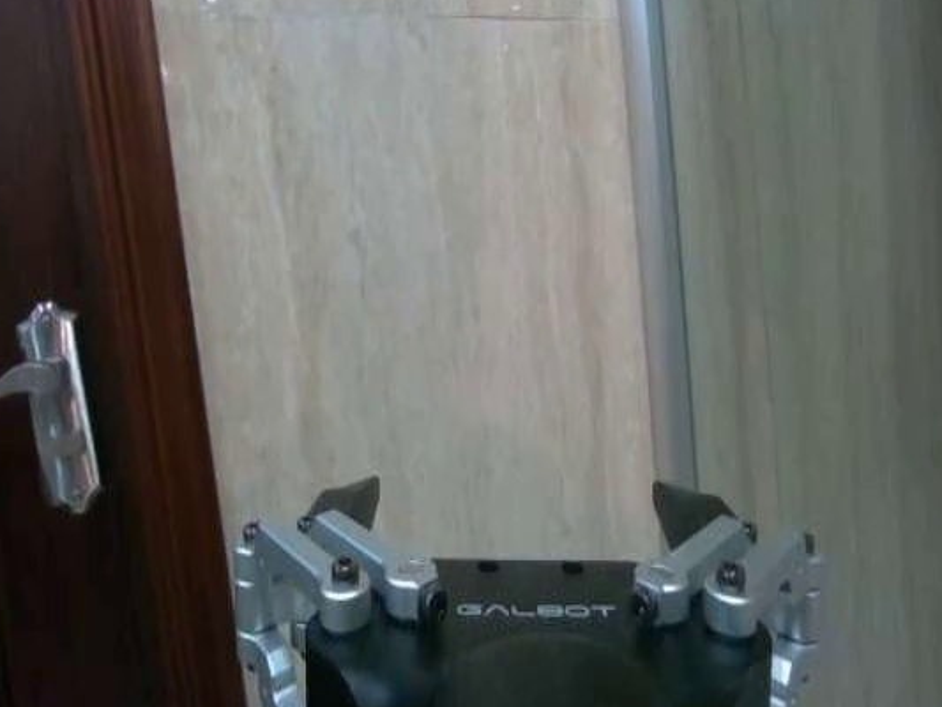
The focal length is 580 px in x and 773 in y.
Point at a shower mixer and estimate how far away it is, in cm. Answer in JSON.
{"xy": [361, 630], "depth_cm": 12.6}
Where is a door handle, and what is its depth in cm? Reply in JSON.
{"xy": [46, 377], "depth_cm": 51.0}
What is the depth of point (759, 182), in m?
0.84
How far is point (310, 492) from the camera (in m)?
0.55
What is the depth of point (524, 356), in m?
0.65
